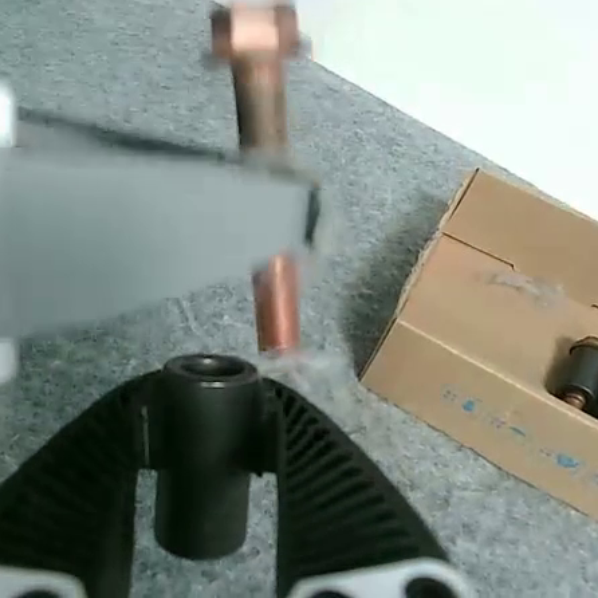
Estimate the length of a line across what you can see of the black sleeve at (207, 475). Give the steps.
Real span ~ 4.0 cm
Opposite edges: (207, 354), (207, 559)
Span in pixels = 559 - 354 = 205 px
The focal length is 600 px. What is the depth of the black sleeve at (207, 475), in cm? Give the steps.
Depth = focal length * real span / span in pixels = 600 * 4.0 / 205 = 11.7 cm
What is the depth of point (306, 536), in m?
0.09
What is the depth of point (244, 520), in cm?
12.4
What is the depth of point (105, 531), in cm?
8.6
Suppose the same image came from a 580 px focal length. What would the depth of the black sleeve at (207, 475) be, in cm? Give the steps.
Depth = focal length * real span / span in pixels = 580 * 4.0 / 205 = 11.3 cm
